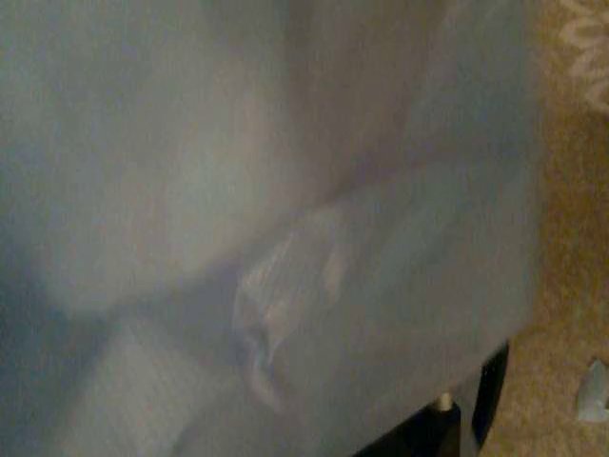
### Camera-to-point (x=531, y=70) range? Report lengths in m.
Somewhere near 0.370 meters.

